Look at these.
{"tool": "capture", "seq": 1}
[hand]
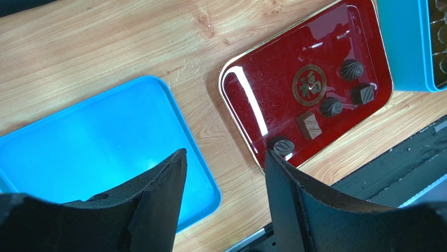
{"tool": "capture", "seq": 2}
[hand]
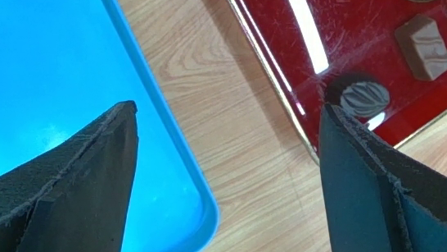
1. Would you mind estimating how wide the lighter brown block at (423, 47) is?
2.4 centimeters
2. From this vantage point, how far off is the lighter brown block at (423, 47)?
30.5 centimeters
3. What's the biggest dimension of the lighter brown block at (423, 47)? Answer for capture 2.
3.8 centimeters
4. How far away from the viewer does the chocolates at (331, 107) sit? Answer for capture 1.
30.9 centimeters
